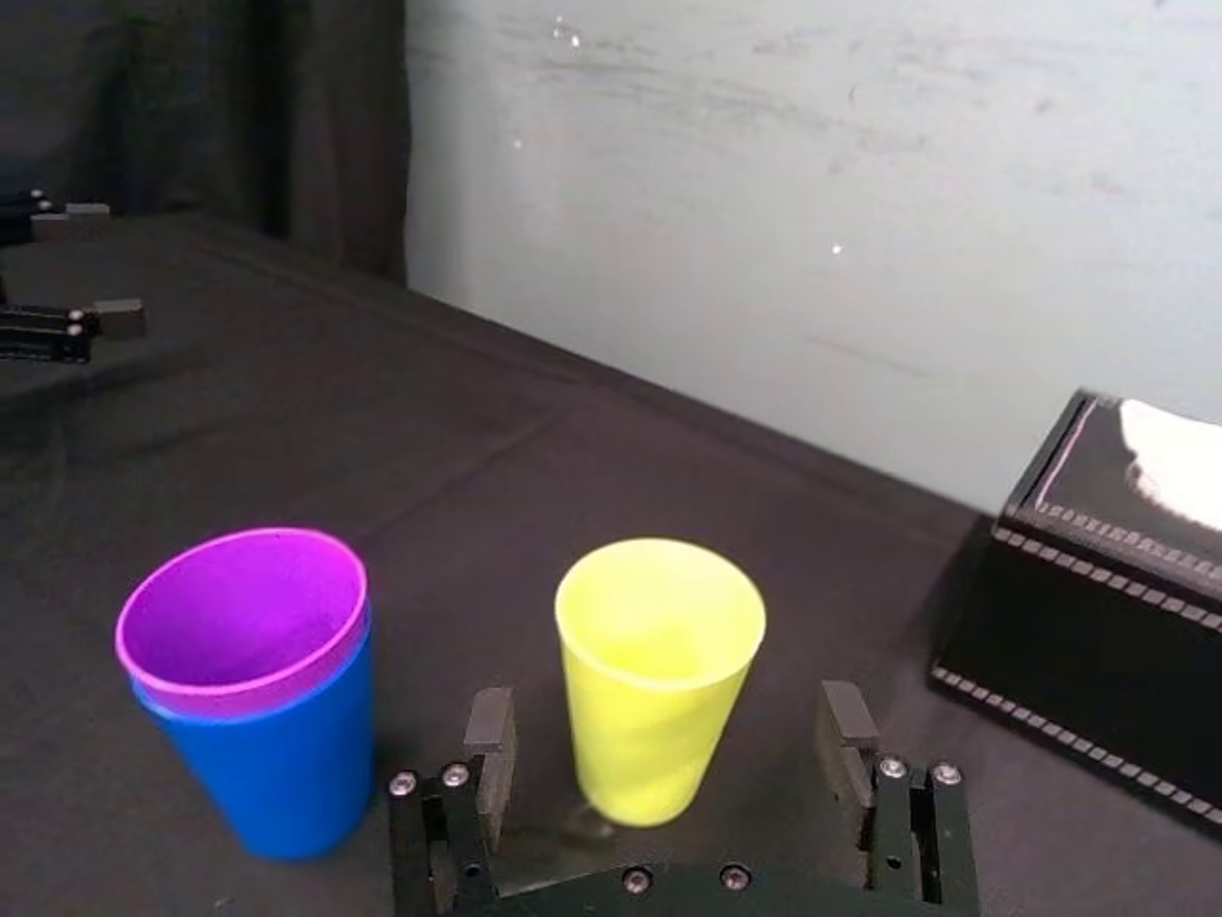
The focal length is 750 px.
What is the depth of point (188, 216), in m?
0.775
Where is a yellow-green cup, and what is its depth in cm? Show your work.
Location: (659, 619)
Opposite edges: (584, 791), (689, 546)
Apparent size = √((689 - 584)² + (791 - 546)²) = 267 px
Real size ≈ 9.2 cm
Depth = focal length × real size / apparent size = 750 × 9.2 / 267 = 25.8 cm
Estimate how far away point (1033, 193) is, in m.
0.561
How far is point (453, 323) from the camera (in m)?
0.591
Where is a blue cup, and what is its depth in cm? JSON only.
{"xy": [287, 772], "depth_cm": 20.7}
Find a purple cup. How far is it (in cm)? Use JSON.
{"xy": [256, 612], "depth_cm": 24.0}
